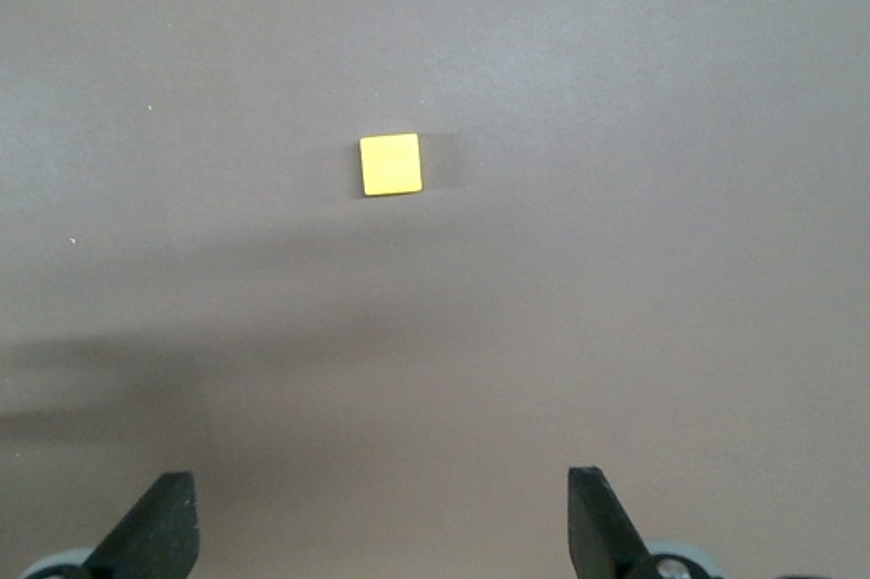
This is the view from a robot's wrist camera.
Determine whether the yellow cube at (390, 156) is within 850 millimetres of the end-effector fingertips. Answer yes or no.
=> Yes.
